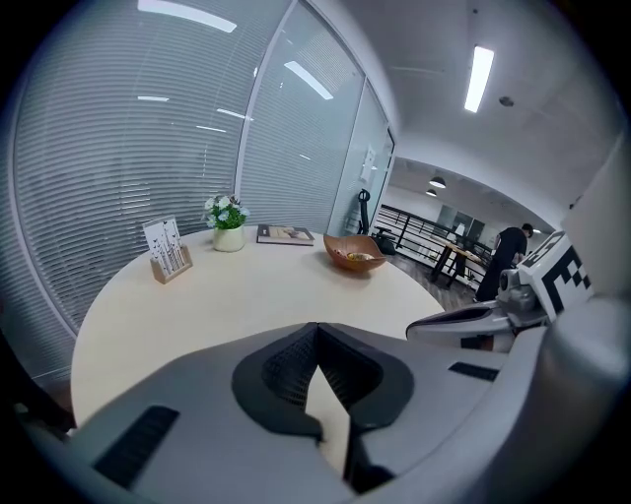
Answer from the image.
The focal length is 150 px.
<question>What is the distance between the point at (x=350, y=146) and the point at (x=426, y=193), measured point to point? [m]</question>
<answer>2.92</answer>
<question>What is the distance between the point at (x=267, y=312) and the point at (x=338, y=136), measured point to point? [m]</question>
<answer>1.49</answer>
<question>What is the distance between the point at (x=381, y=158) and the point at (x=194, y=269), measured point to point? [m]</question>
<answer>2.95</answer>
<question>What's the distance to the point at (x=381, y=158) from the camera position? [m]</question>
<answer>2.24</answer>
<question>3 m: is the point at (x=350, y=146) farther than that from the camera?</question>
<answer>no</answer>
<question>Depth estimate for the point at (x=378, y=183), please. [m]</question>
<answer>2.62</answer>
